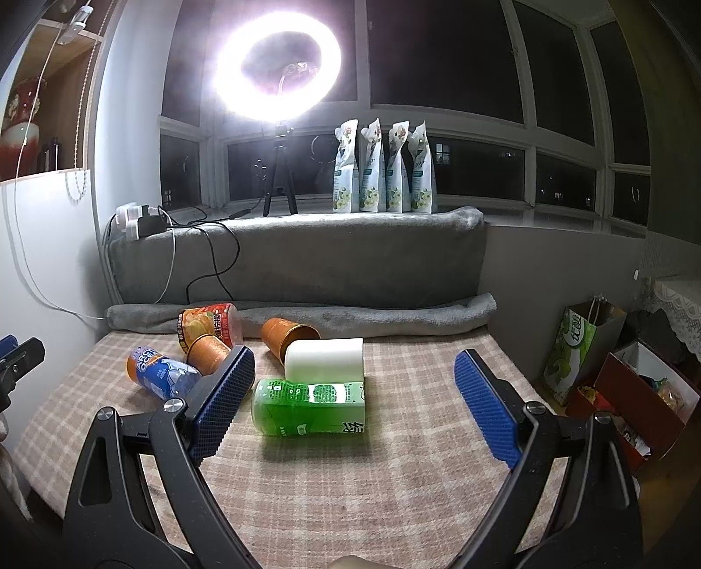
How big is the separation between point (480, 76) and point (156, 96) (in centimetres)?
140.9

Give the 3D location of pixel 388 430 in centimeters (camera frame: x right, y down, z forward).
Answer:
(3.9, 16.9, 26.1)

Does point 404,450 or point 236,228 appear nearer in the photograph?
point 404,450

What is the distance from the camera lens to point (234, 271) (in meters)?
0.461

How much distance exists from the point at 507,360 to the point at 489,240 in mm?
222

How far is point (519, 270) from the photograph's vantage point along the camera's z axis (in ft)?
1.554

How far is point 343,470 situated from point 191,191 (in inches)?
47.52

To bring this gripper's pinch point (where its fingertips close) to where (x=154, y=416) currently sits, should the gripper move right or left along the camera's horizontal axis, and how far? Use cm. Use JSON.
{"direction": "left", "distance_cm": 6.2}

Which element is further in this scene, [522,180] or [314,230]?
[522,180]

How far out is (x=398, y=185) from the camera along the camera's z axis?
1.911ft

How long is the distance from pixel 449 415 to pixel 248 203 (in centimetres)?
118.3

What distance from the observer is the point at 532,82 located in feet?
3.022

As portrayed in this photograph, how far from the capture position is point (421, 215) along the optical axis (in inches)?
18.15

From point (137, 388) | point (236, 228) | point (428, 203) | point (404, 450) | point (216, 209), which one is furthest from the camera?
point (216, 209)

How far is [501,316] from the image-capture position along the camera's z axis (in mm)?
508

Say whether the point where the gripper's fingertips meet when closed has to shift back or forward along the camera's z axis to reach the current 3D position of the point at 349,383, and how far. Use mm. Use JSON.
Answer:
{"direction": "forward", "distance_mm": 138}

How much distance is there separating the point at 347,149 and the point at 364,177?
79 millimetres

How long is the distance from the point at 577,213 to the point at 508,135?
66.2cm

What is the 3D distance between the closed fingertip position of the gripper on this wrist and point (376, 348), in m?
0.301

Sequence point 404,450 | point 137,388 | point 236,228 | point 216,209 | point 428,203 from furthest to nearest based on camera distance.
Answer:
point 216,209 → point 428,203 → point 236,228 → point 137,388 → point 404,450

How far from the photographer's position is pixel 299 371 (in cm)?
29.5

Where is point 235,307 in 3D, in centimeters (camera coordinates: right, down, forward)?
(-19.8, 5.1, 42.5)

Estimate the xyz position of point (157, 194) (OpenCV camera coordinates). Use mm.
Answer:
(-627, -264, 671)

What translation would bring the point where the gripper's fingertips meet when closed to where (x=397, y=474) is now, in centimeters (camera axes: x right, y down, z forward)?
(4.2, 15.3, 7.5)

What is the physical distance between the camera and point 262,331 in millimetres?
402

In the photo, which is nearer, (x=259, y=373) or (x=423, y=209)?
(x=259, y=373)

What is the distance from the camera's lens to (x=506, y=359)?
1.168ft
